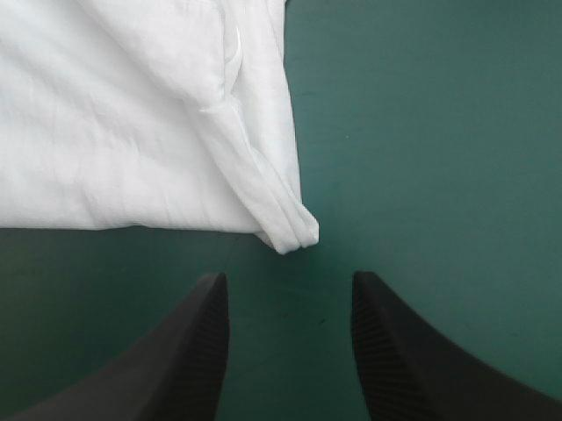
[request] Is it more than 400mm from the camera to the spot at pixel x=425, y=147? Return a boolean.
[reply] false
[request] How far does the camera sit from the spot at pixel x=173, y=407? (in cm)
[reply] 7.0
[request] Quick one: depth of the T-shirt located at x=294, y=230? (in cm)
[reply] 22.1
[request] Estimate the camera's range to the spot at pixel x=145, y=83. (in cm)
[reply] 23.6
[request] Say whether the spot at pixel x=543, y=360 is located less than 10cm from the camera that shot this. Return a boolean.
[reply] false
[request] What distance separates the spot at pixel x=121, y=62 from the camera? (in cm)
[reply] 23.8
